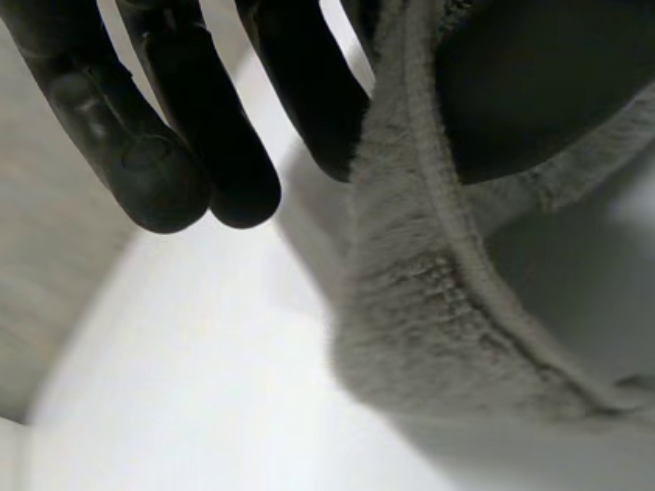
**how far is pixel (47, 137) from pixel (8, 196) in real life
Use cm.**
7.5 centimeters

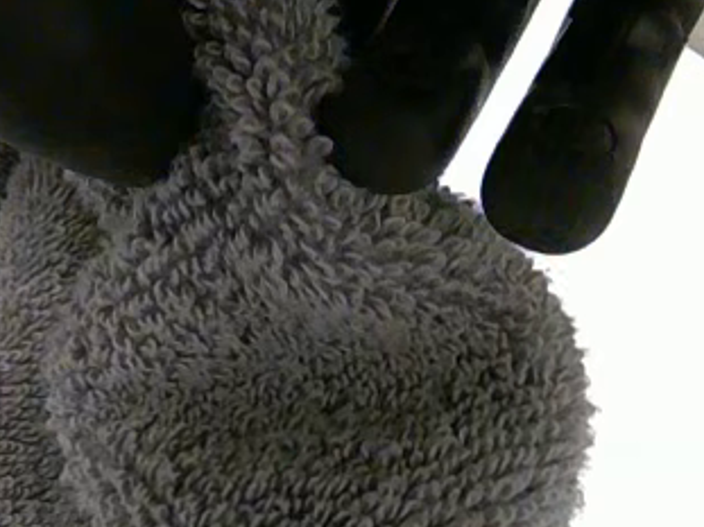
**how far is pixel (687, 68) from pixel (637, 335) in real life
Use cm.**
31.4 centimeters

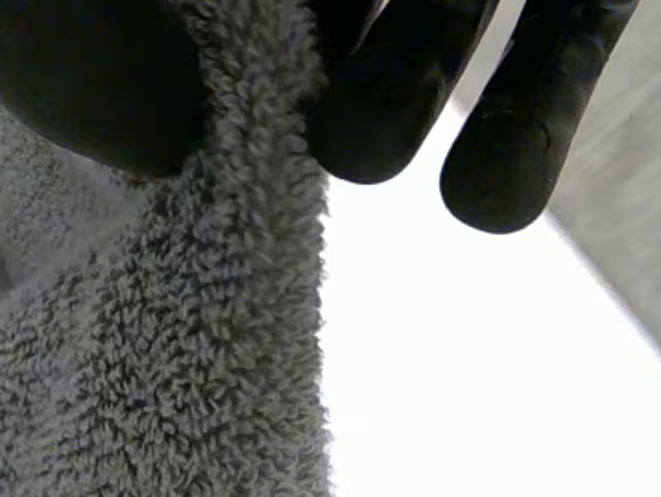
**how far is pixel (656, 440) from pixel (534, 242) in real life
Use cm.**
19.0 centimeters

